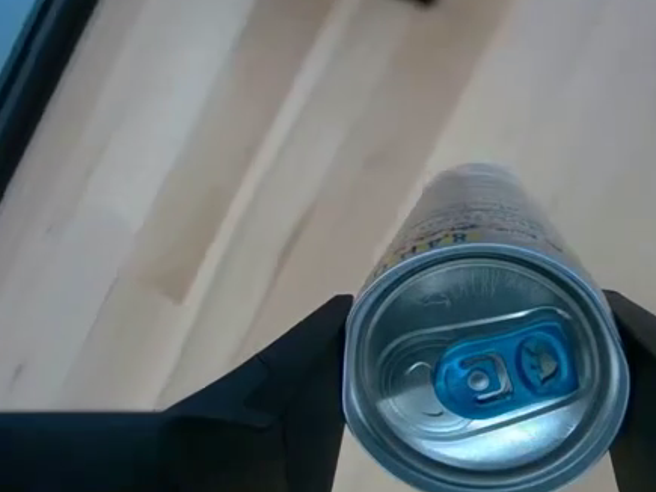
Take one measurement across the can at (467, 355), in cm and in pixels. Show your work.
Actual span ≈ 5.0 cm
Opposite edges: (357, 439), (584, 268)
Span in the image = √((584 - 357)² + (439 - 268)²) = 284 px
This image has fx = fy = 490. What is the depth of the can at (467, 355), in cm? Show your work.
Distance = focal length × actual span / span in the image = 490 × 5.0 / 284 = 8.6 cm
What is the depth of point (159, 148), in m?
0.305
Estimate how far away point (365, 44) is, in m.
0.287
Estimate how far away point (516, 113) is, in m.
0.272
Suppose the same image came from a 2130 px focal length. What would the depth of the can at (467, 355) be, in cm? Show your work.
Distance = focal length × actual span / span in the image = 2130 × 5.0 / 284 = 37.5 cm
